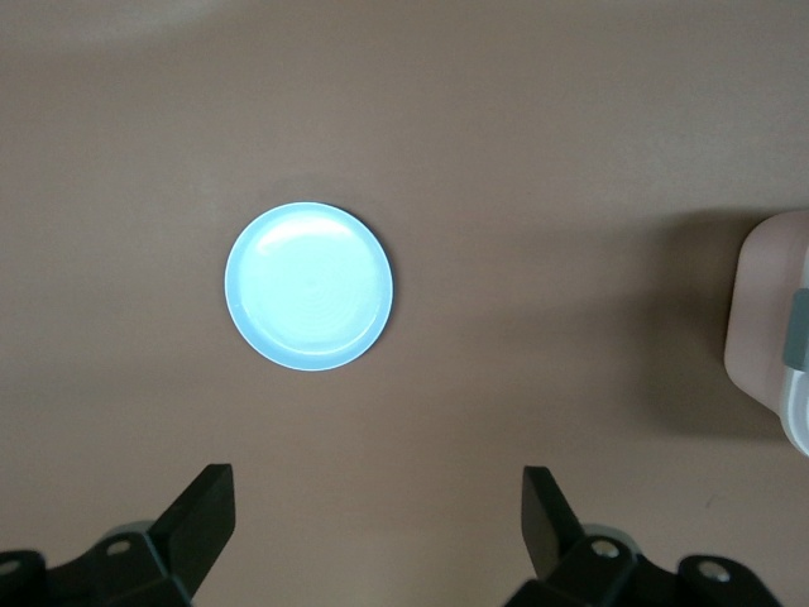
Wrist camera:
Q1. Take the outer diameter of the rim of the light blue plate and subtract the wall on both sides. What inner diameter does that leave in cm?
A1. 17.2

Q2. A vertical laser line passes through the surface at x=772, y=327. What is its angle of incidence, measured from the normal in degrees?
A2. 81

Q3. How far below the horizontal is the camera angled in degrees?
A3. 80

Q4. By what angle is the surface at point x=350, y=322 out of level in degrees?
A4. 4

